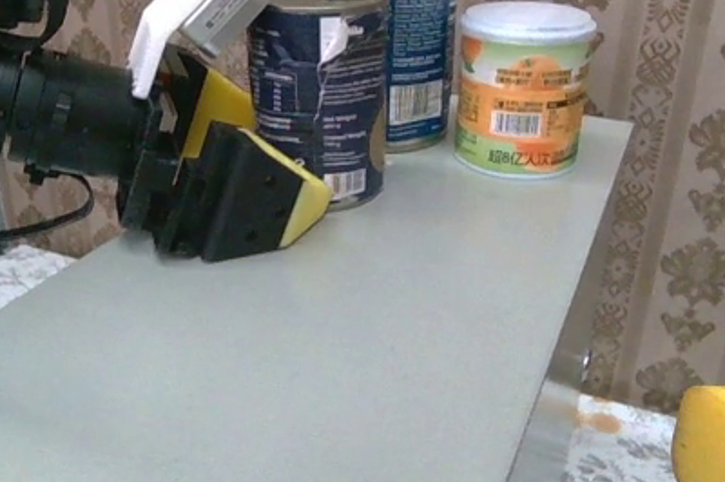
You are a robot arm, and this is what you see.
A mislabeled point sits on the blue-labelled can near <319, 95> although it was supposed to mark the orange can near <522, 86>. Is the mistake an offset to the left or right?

left

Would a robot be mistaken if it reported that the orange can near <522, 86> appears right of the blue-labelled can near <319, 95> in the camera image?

no

